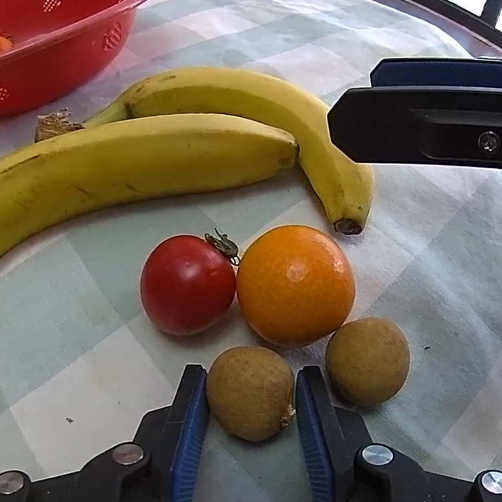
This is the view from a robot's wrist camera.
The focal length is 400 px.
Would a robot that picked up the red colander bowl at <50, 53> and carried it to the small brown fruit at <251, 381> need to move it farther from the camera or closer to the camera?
Closer.
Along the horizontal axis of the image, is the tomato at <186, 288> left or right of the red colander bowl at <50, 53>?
Right.
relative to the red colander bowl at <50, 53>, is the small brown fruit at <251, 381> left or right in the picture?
Right.
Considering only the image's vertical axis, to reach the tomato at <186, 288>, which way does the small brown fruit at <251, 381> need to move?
Up.
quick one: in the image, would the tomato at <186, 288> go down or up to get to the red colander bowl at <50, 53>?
Up.
